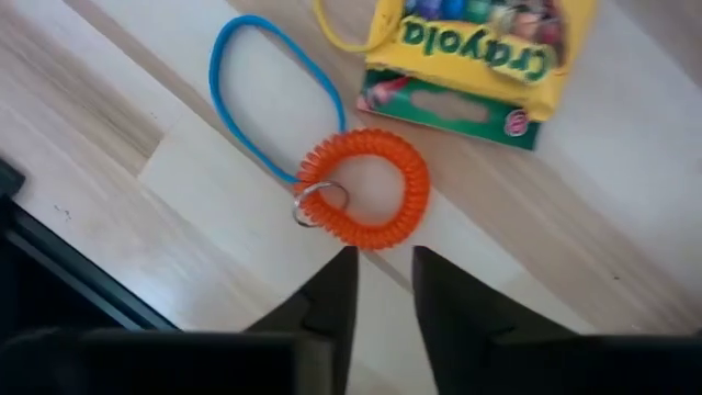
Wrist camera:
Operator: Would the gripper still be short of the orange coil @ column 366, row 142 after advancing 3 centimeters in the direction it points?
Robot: Yes.
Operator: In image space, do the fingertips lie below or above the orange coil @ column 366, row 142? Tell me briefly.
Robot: In the 2D image, the fingertips are below the orange coil @ column 366, row 142.
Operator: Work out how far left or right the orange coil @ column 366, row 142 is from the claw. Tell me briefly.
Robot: Probably 0.5 centimeters left.
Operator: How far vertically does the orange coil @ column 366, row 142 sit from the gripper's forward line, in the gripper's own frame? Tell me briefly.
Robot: Just 2.8 centimeters up.
